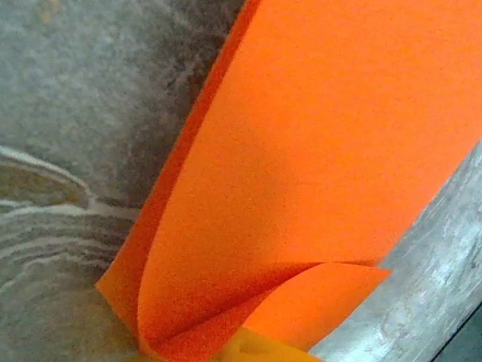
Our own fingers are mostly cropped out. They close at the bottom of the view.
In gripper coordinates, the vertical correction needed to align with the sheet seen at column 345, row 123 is 0.049m up.
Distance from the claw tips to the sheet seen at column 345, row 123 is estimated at 0.055m.
